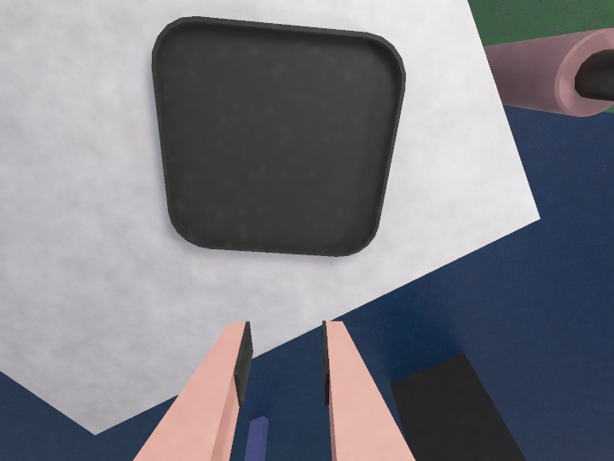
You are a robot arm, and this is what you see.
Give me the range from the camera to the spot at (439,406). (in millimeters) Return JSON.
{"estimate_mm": 1696}
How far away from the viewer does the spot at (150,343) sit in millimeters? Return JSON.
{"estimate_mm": 552}
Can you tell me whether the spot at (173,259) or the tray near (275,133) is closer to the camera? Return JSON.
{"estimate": "tray near (275,133)"}
